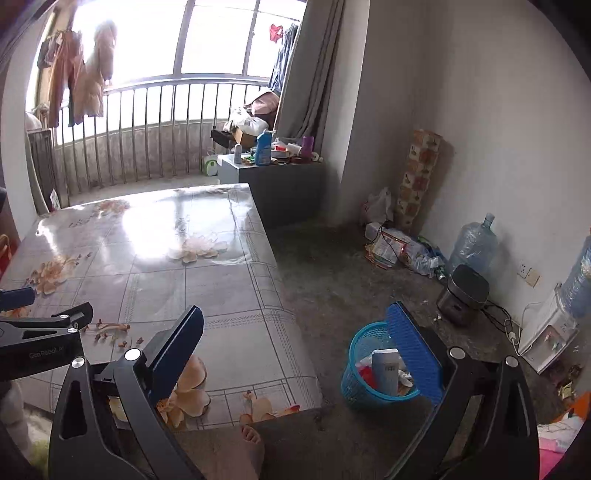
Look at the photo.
distance to the floor at (x=332, y=295) minus distance to the pale upright carton at (x=385, y=369): 522 mm
distance the blue basket at (x=360, y=373) to the pale upright carton at (x=385, y=369): 65 mm
viewer distance to pixel (x=376, y=153): 1385 mm
